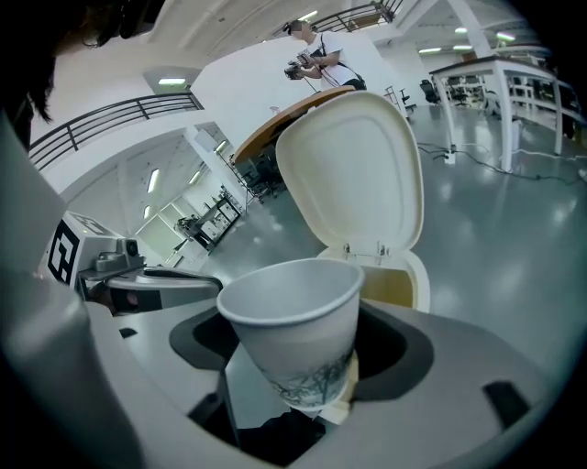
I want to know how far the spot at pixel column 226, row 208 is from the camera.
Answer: 318.9 centimetres
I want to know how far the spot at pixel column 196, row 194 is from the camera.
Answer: 629.9 centimetres
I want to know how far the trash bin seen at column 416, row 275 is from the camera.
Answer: 15.7 centimetres
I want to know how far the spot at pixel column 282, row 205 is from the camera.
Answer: 186.0 centimetres
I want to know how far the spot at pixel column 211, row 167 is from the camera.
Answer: 269.6 centimetres
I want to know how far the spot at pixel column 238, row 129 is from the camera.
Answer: 273.7 centimetres
